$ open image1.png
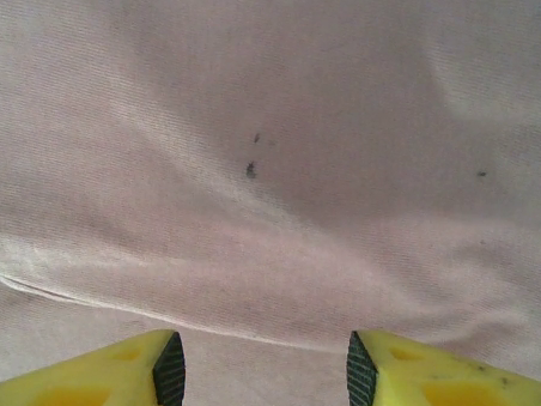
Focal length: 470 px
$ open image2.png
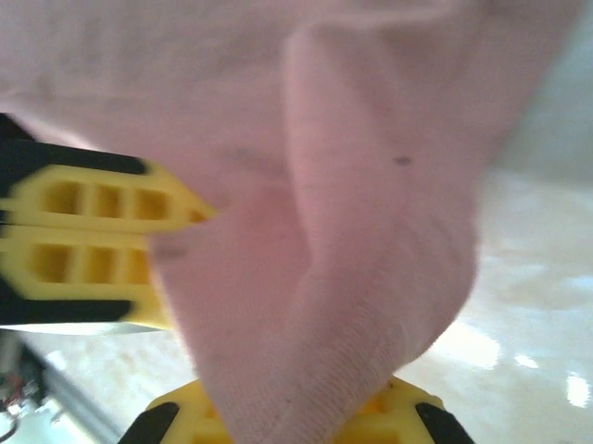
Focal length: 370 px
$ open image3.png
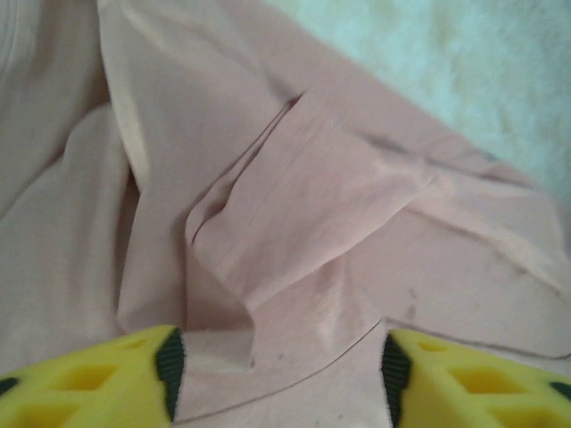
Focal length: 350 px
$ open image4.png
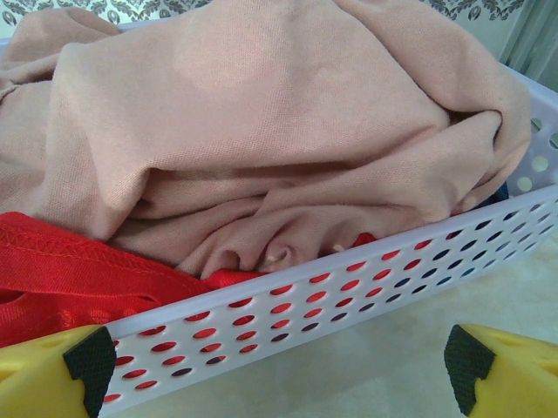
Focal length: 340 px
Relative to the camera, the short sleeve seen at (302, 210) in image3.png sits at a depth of 20.2 centimeters.
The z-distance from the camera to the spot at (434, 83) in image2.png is 14.0 centimeters.
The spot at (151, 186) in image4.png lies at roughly 11.8 centimeters from the camera.
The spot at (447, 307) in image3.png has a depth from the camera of 28.3 centimeters.
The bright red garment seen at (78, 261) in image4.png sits 10.4 centimeters from the camera.
